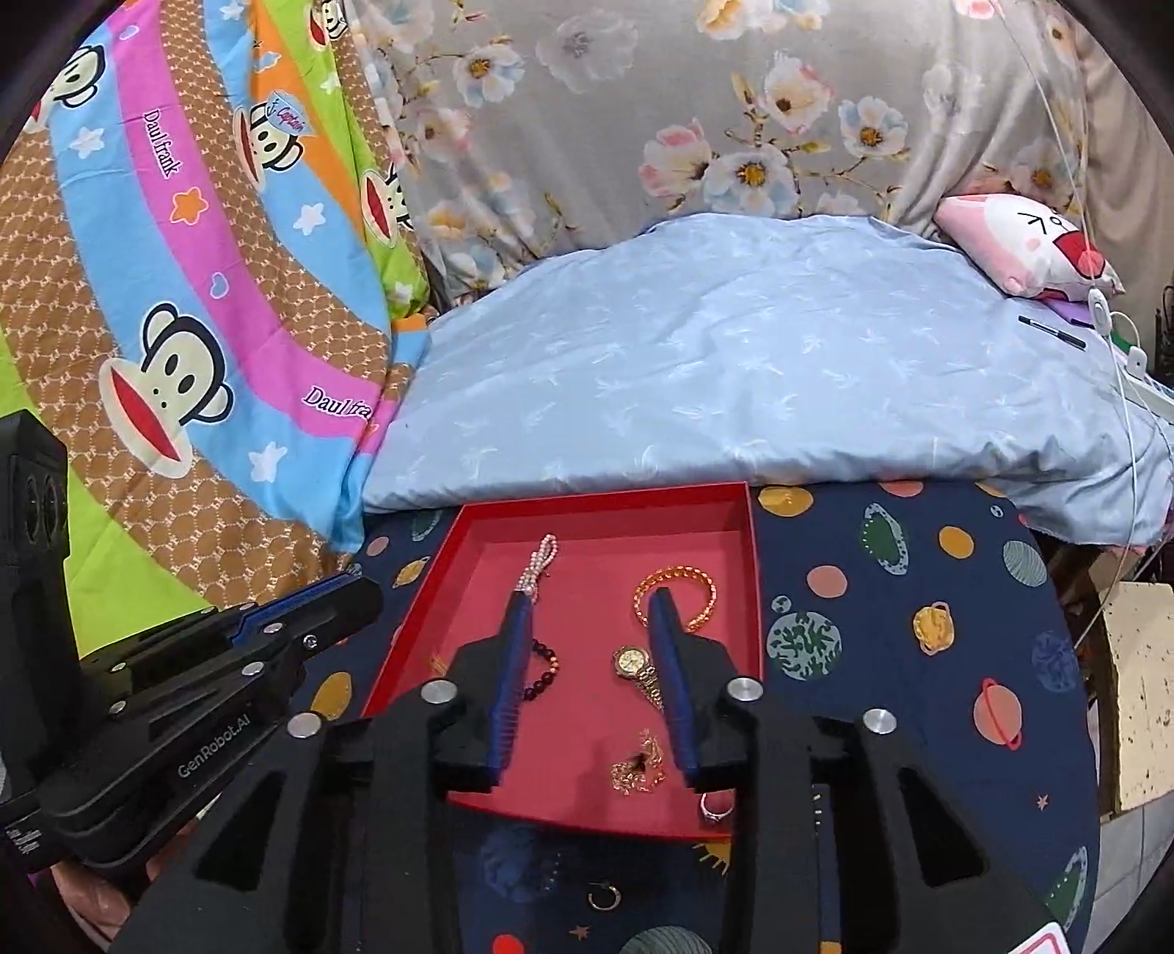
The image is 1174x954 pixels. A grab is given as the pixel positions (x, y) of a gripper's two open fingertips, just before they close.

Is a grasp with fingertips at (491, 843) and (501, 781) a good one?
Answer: Yes

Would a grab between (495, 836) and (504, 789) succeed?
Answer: Yes

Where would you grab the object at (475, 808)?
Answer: [[486, 832], [495, 789]]

